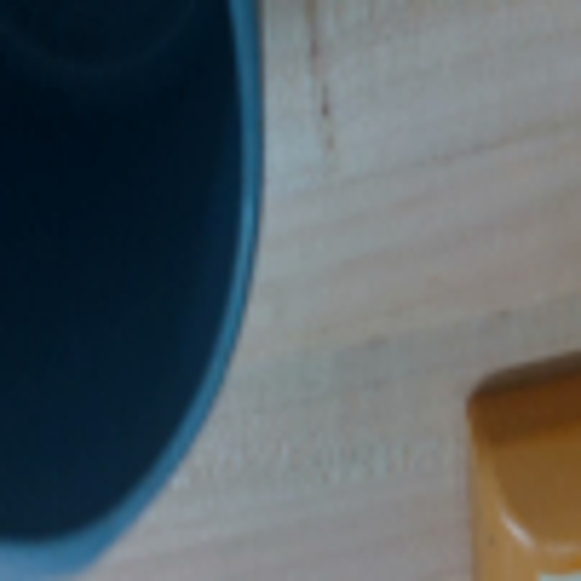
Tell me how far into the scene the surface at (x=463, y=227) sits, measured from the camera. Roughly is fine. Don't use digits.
seven inches
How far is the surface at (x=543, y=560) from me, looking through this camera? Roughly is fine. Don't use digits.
seven inches
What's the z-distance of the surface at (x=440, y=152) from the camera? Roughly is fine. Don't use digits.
seven inches
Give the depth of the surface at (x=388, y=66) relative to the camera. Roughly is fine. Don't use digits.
six inches
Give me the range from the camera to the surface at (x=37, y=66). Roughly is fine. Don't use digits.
six inches
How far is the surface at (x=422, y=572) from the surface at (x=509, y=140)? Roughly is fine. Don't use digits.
four inches
